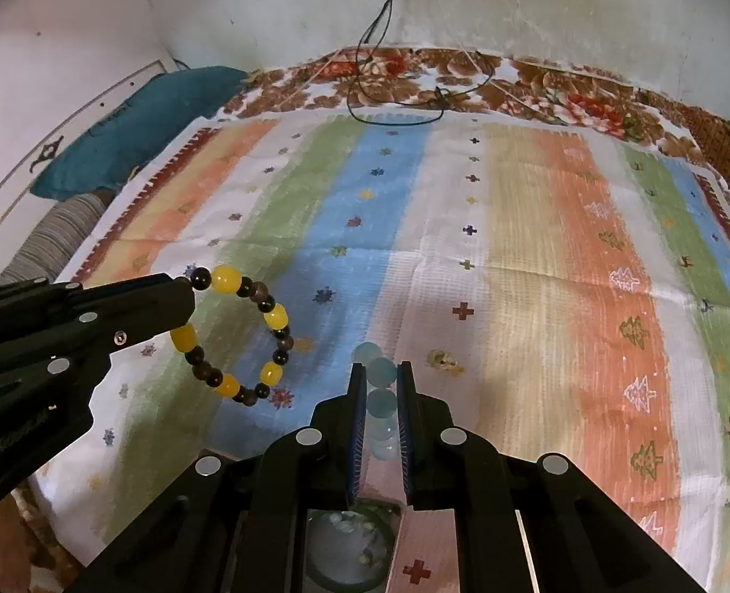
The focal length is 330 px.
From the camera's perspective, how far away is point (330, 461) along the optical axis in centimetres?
7.3

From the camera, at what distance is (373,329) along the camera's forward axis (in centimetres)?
30.0

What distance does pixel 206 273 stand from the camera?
0.125 m

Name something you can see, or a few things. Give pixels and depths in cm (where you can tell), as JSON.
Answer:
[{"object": "yellow-and-dark beaded bracelet", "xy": [239, 335]}, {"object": "round glass dish", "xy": [345, 551]}, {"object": "teal pillow", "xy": [138, 125], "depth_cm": 60.2}]

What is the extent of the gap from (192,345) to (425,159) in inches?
17.47

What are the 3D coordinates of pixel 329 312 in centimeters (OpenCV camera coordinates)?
(-3.5, 1.5, 32.1)

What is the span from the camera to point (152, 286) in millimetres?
103

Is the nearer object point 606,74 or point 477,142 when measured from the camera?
point 477,142

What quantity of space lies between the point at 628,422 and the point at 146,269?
60.5 centimetres

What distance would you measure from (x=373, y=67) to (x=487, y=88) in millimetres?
327

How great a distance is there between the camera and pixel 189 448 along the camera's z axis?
24.1 cm

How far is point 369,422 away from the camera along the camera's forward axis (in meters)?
0.120

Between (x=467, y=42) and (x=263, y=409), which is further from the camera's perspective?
(x=467, y=42)

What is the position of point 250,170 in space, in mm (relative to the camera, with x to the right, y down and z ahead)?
(-203, -221, 523)

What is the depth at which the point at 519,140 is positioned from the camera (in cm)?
48.4

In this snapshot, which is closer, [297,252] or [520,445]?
[520,445]

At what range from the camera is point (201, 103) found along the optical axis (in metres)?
0.717

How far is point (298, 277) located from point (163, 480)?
0.256 metres
